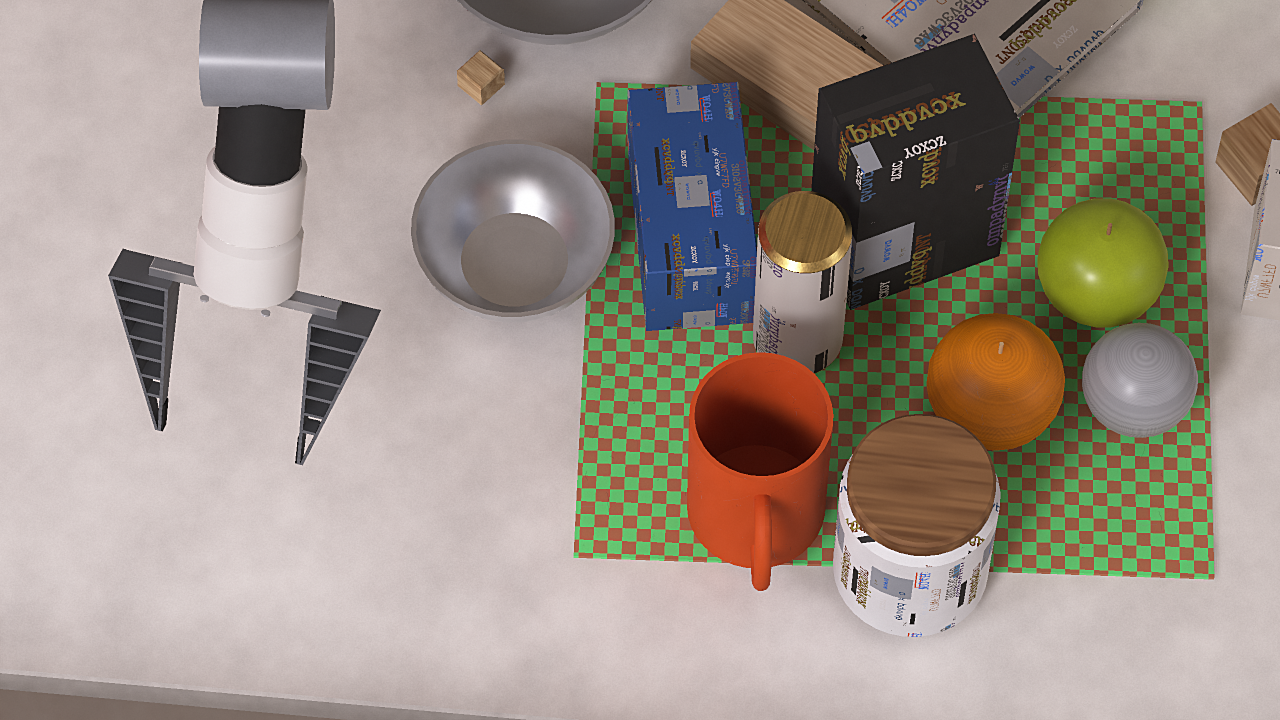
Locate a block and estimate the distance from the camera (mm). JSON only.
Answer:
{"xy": [480, 77], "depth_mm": 2666}

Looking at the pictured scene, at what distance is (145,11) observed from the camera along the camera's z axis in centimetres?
271.1

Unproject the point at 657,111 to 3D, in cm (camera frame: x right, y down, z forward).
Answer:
(1.0, -14.6, 259.2)

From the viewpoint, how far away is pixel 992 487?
242.5cm

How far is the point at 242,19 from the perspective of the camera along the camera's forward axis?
2256 millimetres

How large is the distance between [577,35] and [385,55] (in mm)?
130

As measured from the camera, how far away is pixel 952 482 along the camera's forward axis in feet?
7.961

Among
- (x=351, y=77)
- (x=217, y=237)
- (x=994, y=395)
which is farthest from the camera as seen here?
(x=351, y=77)

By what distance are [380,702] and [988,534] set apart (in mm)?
359

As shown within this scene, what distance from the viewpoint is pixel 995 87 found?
2.497 meters

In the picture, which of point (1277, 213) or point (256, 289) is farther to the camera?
point (1277, 213)

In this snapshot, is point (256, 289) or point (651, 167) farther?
point (651, 167)

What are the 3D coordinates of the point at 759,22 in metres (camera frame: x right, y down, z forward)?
(0.072, -0.204, 2.668)

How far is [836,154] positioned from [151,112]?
44.2 centimetres

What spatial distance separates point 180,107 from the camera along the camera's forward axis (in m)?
2.679

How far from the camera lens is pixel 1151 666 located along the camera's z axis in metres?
2.508

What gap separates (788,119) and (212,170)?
0.465 metres

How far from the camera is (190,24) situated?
8.880ft

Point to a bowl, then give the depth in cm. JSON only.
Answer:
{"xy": [513, 230], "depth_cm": 263.2}
